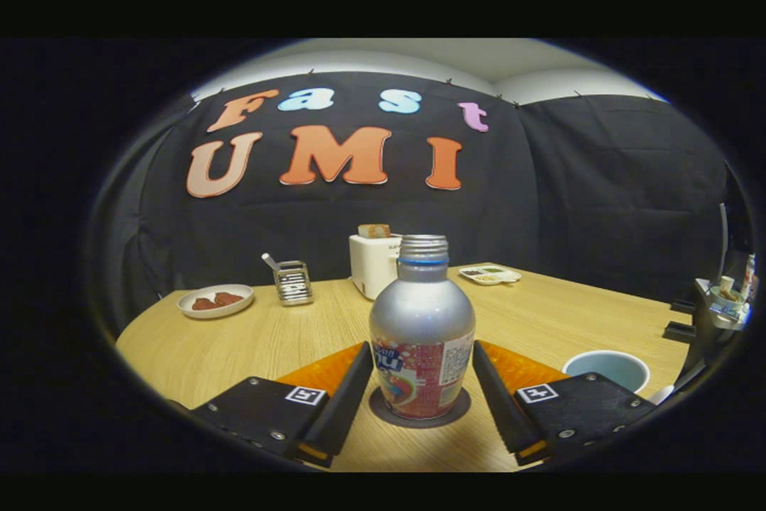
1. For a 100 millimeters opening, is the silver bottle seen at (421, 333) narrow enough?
Yes.
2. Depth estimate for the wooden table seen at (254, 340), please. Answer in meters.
Roughly 0.260 meters.
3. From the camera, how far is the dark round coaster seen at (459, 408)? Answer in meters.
Roughly 0.161 meters.
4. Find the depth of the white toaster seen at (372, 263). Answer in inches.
Roughly 18.2 inches.
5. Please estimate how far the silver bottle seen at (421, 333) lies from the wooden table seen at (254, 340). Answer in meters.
Roughly 0.286 meters.
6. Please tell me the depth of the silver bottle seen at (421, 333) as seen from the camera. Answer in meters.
Roughly 0.116 meters.
